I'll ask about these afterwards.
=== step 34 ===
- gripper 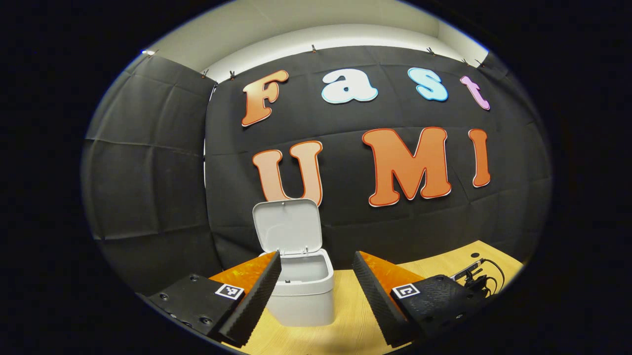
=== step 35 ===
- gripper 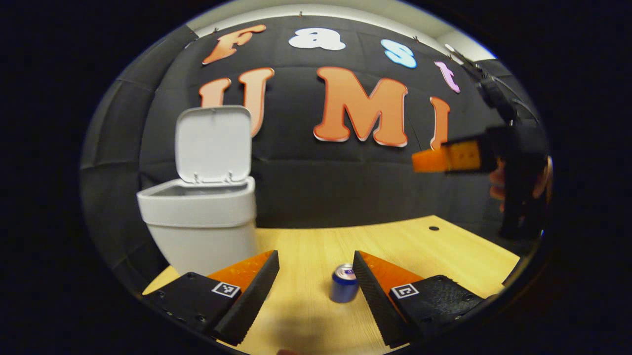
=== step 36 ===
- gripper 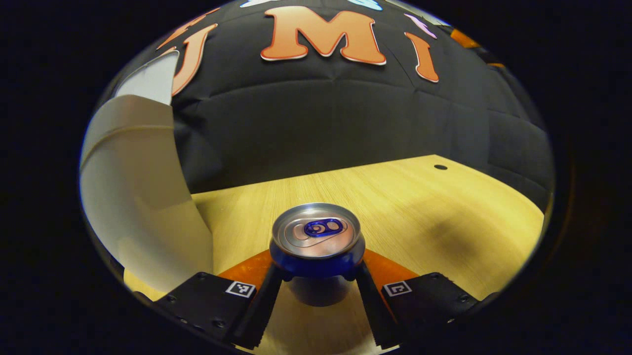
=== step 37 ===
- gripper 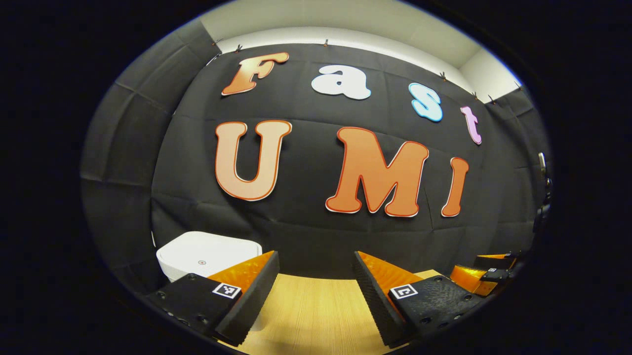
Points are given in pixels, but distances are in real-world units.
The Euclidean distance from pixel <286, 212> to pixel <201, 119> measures 63 cm.
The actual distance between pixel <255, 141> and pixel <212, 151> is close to 22 cm.
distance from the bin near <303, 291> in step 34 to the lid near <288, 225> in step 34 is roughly 24 cm
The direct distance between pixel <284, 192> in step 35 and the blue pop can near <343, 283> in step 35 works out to 42 cm.
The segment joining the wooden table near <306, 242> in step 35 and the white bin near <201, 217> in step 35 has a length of 47 cm.
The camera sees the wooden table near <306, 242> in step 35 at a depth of 58 cm.
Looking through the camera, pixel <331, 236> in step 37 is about 55 cm away.
